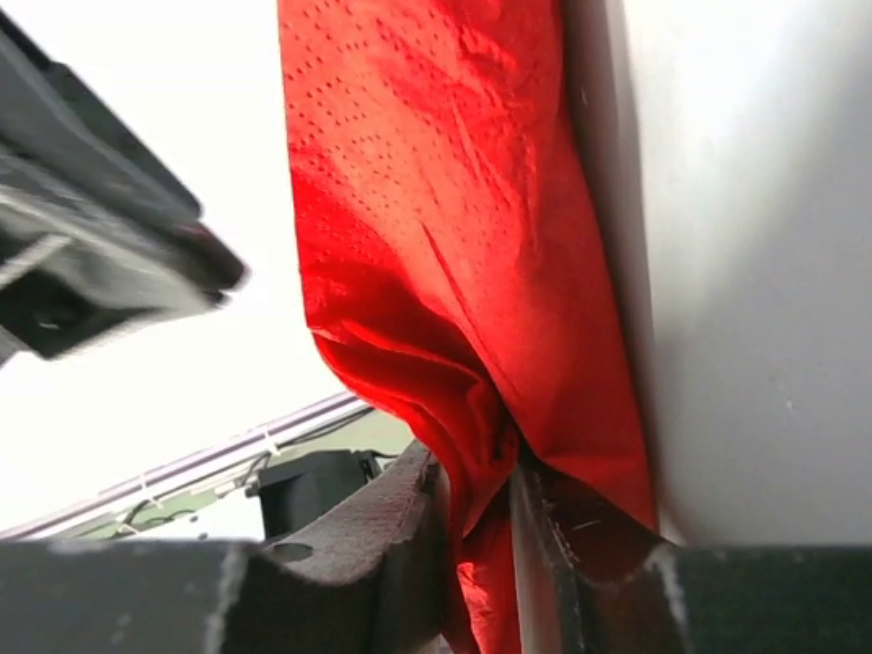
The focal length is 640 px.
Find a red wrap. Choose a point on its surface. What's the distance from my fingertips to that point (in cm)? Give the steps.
Where the fingertips would meet: pixel (478, 430), depth ≈ 14.9 cm
Red wrap: pixel (460, 296), depth ≈ 9.9 cm
Ahead = object depth − fingertip depth = 9.9 − 14.9 = -5.0 cm
Right of the fingertips ≈ -0.2 cm
Down from the fingertips ≈ -2.7 cm
Distance = √(ahead² + right² + down²) = √((-5.0)² + (-0.2)² + (-2.7)²) = 5.7 cm
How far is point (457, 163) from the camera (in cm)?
8.9
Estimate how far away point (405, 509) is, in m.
0.091
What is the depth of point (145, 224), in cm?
12.3
